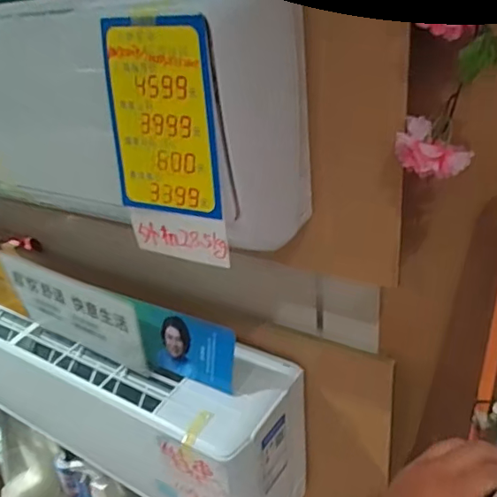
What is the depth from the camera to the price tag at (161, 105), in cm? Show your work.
Opposite edges: (156, 17), (175, 213)
Physical size across the line of sight ≈ 18.2 cm
Size in pixels = sqrt((175 - 156)^2 + (213 - 17)^2) = 197 px
Focal length ≈ 520 px
Depth = focal length * physical size / size in pixels = 520 * 18.2 / 197 = 48.0 cm
